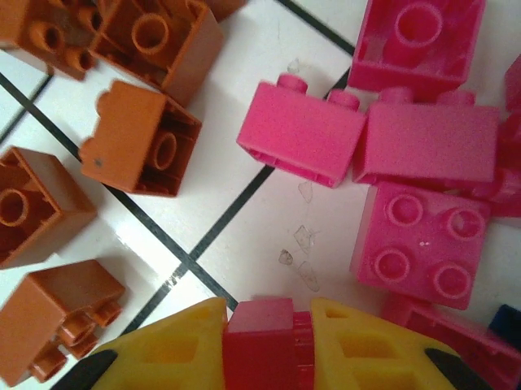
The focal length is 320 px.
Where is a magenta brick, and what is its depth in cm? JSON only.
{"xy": [303, 134], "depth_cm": 8.8}
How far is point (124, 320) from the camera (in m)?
0.13
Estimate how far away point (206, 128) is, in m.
0.12
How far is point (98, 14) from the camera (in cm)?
12.5
